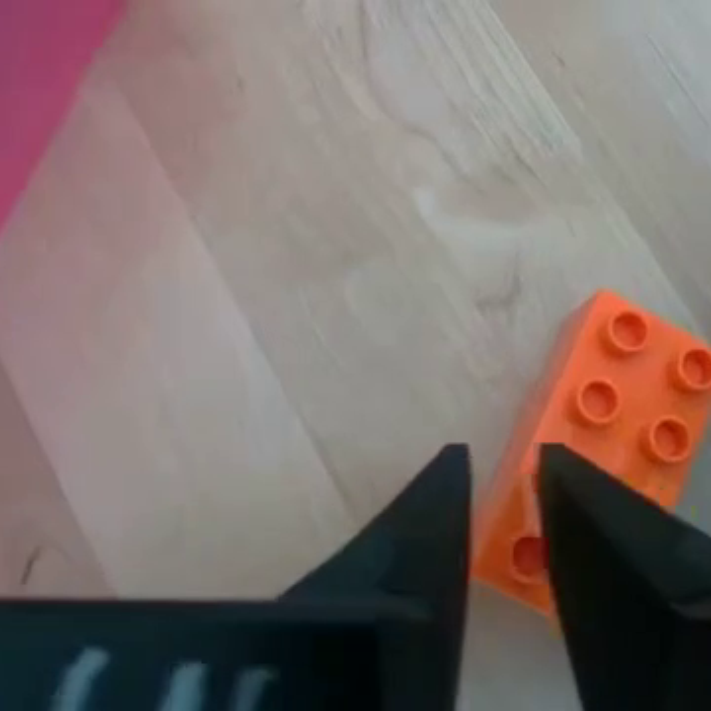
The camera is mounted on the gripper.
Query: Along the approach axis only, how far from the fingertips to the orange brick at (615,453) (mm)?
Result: 11 millimetres
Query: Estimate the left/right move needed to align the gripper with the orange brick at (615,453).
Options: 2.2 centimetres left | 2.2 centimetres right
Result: 2.2 centimetres right
